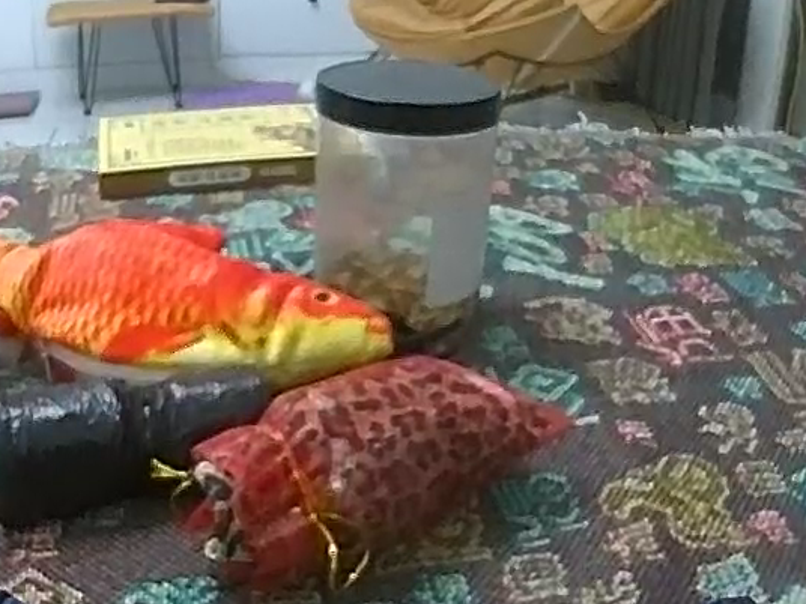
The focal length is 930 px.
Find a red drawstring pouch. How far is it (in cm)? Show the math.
Position in the image: (382, 463)
Endpoints: (318, 380), (417, 537)
Size in pixels = √((417 - 318)² + (537 - 380)²) = 186 px
Real size ≈ 5.9 cm
Distance from the camera = focal length × real size / size in pixels = 930 × 5.9 / 186 = 29.5 cm
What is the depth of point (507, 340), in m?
0.437
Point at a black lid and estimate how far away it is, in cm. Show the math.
Position in the image: (409, 96)
Endpoints: (314, 90), (499, 104)
Size in pixels = √((499 - 314)² + (104 - 90)²) = 186 px
Real size ≈ 8.1 cm
Distance from the camera = focal length × real size / size in pixels = 930 × 8.1 / 186 = 40.5 cm
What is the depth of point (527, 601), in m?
0.291
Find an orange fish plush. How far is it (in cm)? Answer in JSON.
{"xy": [172, 298], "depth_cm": 36.6}
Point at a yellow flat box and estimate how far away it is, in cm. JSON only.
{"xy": [202, 147], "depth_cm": 61.9}
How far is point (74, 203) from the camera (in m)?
0.580
